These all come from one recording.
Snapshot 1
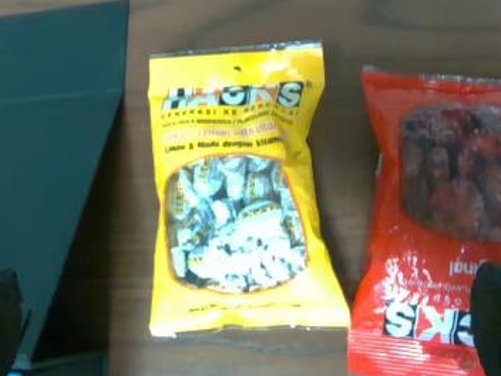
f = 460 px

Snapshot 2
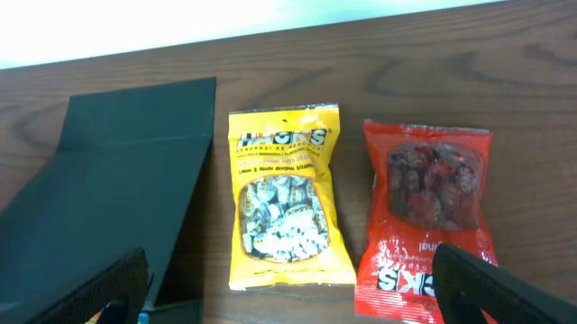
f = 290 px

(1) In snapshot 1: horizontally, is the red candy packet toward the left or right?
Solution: right
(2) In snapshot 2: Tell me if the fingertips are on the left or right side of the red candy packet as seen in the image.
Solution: left
